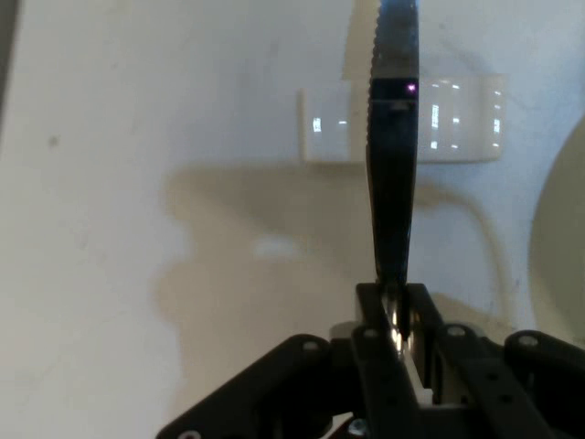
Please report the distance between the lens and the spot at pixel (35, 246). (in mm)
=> 256 mm
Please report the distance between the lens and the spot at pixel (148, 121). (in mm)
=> 239 mm
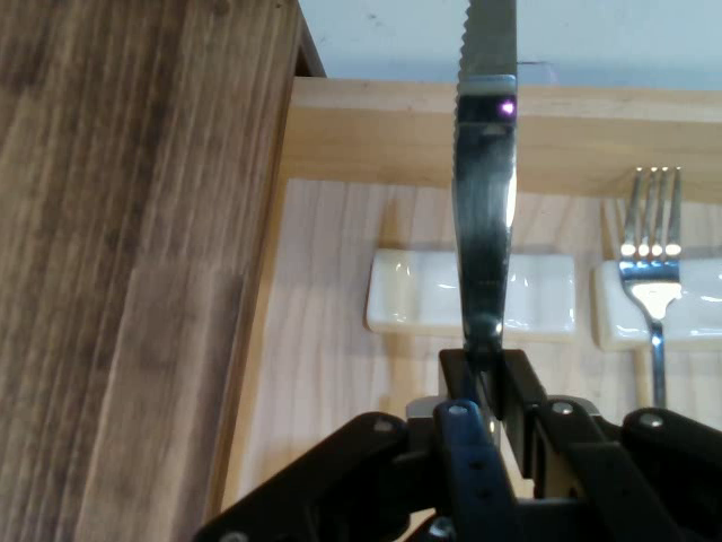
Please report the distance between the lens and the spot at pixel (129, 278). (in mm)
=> 281 mm
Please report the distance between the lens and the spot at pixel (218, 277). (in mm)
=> 276 mm
